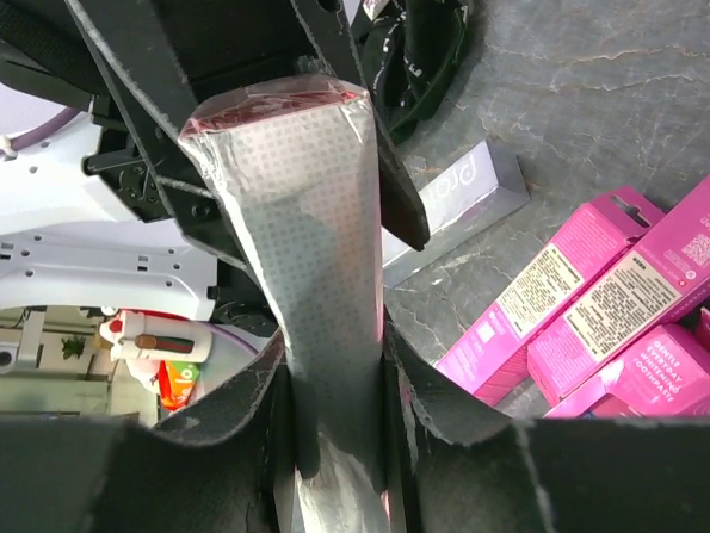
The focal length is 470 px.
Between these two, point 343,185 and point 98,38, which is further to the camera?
point 98,38

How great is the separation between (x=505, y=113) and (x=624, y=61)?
0.311ft

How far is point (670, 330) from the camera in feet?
0.750

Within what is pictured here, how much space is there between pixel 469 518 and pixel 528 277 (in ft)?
0.878

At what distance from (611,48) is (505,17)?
4.72 inches

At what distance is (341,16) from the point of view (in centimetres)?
14.3

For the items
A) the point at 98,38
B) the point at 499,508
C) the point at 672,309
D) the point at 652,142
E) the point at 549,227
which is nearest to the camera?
the point at 499,508

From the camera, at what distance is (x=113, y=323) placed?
81.2 centimetres

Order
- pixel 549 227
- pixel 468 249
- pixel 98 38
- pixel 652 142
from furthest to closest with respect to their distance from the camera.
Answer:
pixel 468 249, pixel 549 227, pixel 652 142, pixel 98 38

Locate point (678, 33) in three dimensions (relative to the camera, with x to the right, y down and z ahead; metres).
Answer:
(0.193, -0.139, 0.279)

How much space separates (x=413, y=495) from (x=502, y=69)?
1.310 ft

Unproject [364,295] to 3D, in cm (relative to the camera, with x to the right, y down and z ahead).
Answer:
(0.2, 0.6, 10.4)

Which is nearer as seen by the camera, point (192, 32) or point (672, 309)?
point (192, 32)

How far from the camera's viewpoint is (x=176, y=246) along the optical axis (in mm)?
442

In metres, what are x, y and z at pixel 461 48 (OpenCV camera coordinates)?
(0.095, -0.196, 0.419)

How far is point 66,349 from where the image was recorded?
5.176 m

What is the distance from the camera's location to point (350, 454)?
116mm

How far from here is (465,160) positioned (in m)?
0.357

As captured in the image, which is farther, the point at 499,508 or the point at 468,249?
the point at 468,249

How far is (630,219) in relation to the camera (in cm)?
25.9

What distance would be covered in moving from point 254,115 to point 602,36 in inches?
12.74

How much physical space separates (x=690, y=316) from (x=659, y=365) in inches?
1.36

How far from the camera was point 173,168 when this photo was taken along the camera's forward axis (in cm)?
15.7
